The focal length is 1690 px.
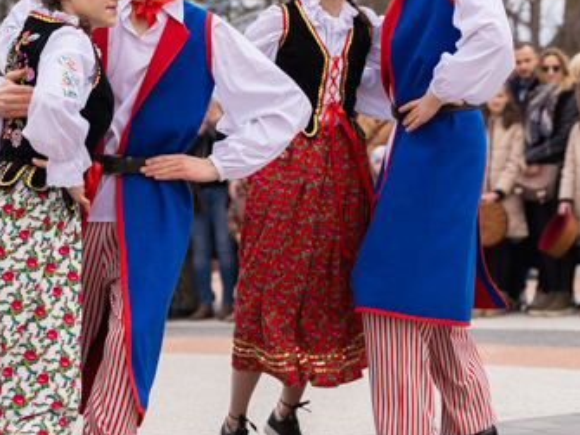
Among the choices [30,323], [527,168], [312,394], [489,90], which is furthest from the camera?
[527,168]

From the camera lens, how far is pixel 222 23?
5.52 meters

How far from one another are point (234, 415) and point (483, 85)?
5.50ft

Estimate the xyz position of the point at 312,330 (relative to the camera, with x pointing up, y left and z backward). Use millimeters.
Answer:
(-434, -87, -6539)

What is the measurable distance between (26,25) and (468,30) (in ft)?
5.63

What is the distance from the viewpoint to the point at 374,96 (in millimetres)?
6718

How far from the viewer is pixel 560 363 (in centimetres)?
1055

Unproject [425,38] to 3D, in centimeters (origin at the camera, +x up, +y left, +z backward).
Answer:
(66, -50, -629)

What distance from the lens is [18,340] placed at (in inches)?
193

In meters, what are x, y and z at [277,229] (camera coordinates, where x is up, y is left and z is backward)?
(-0.05, 0.05, -6.53)

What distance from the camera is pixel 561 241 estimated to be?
13844 millimetres

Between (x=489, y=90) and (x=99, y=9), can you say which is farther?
(x=489, y=90)

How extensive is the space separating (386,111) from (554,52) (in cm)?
792

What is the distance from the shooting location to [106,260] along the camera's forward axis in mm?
5424

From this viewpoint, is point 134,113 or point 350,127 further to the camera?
point 350,127

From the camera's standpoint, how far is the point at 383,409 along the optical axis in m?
6.35

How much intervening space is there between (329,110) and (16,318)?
2.04 m

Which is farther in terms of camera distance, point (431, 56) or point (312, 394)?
point (312, 394)

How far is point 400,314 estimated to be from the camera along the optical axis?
6275 millimetres

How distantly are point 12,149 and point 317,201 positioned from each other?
1.74 m

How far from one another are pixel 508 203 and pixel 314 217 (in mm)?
8212

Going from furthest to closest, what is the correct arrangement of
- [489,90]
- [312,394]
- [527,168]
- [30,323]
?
[527,168] > [312,394] > [489,90] > [30,323]

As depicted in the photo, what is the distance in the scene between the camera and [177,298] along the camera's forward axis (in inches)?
635
